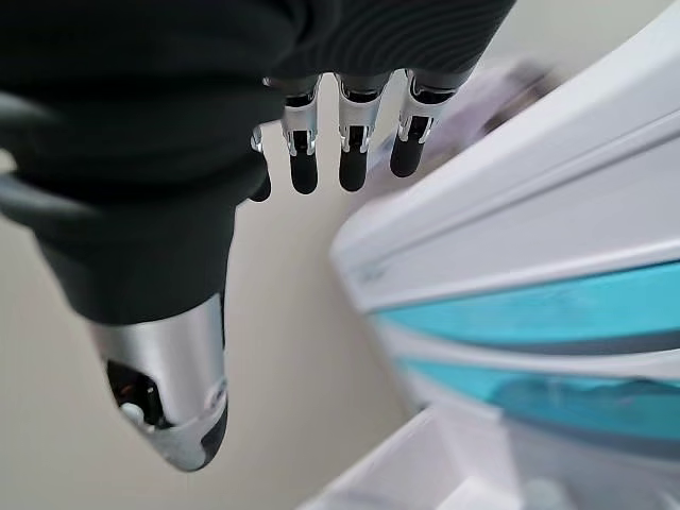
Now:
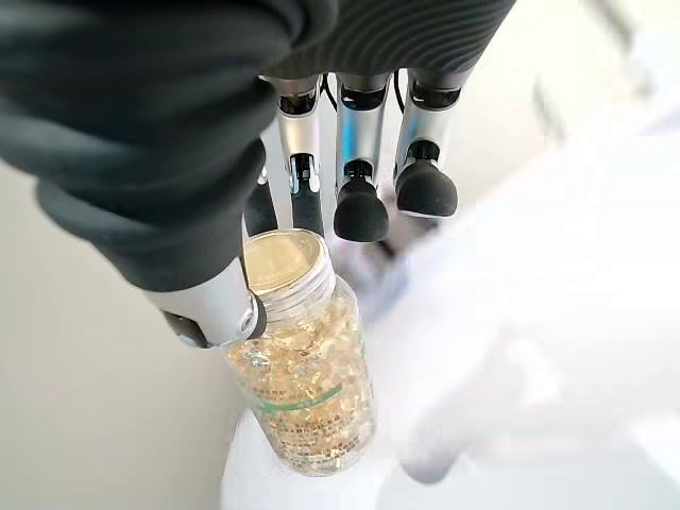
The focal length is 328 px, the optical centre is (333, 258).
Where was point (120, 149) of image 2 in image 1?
on the gripper
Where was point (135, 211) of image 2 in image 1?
on the gripper
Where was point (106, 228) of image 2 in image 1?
on the gripper
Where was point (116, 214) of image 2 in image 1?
on the gripper
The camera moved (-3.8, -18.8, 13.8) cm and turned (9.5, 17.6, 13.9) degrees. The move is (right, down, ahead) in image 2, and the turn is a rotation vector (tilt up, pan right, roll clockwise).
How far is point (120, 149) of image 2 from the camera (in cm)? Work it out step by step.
Same point in image 1: it moves with the camera, so can't triangulate
Estimated depth ≈ 3.9 cm
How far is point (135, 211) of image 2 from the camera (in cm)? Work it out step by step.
Same point in image 1: it moves with the camera, so can't triangulate
Estimated depth ≈ 4.4 cm
